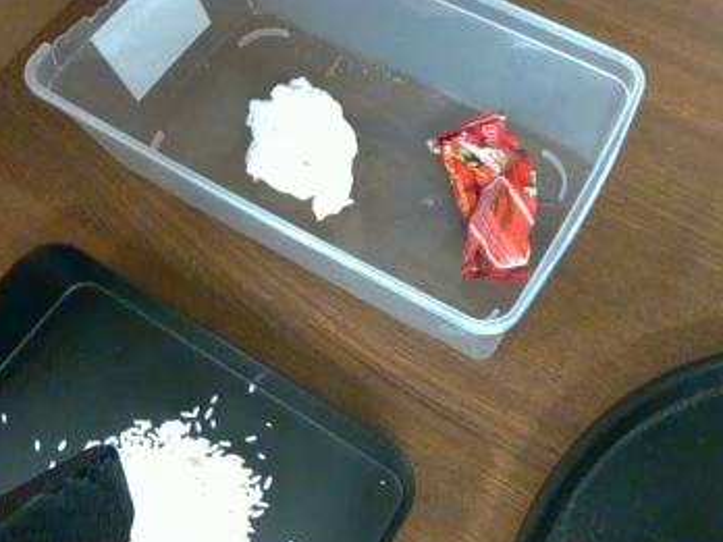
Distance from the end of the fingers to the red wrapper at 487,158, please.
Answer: ~344 mm.
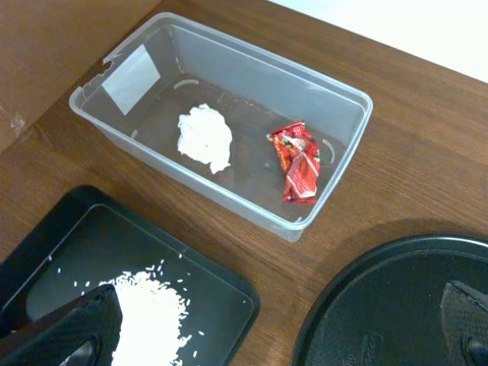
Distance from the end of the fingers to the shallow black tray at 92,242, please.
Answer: ~386 mm.
